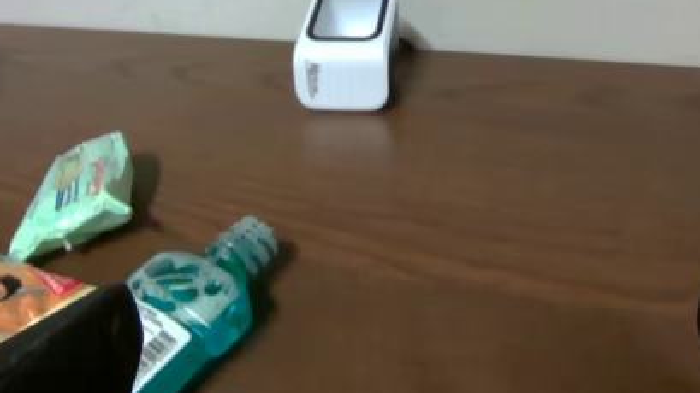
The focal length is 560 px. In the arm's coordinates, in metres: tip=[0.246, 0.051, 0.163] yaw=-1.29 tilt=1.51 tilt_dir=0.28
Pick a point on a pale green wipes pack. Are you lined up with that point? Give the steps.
Pale green wipes pack: pixel (77, 209)
Going straight down, the gripper lands: below the image
Error right in the image: about -0.225 m
Error up in the image: about 0.225 m
Image right, in the arm's axes = (cos(yaw), sin(yaw)) = (cos(-1.29), sin(-1.29)) = (0.277, -0.961)
Image up, in the arm's axes = (-sin(yaw), cos(yaw)) = (0.961, 0.277)
Move = error right * image right + error up * image up = -0.225 * (0.277, -0.961) + 0.225 * (0.961, 0.277) = (0.154, 0.279) m
New position = tip + move = (0.246, 0.051) + (0.154, 0.279) = (0.400, 0.330) m
Distance to move = sqrt(0.154^2 + 0.279^2) = 0.319 m
Lined up (within 0.02 m)? 0.319 >= 0.02, so no
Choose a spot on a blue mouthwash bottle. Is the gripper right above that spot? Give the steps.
Blue mouthwash bottle: pixel (189, 287)
Going straight down, the gripper lands: below the image
Error right in the image: about -0.118 m
Error up in the image: about 0.142 m
Image right, in the arm's axes = (cos(yaw), sin(yaw)) = (cos(-1.29), sin(-1.29)) = (0.277, -0.961)
Image up, in the arm's axes = (-sin(yaw), cos(yaw)) = (0.961, 0.277)
Move = error right * image right + error up * image up = -0.118 * (0.277, -0.961) + 0.142 * (0.961, 0.277) = (0.104, 0.153) m
New position = tip + move = (0.246, 0.051) + (0.104, 0.153) = (0.350, 0.204) m
Distance to move = sqrt(0.104^2 + 0.153^2) = 0.185 m
Lined up (within 0.02 m)? 0.185 >= 0.02, so no
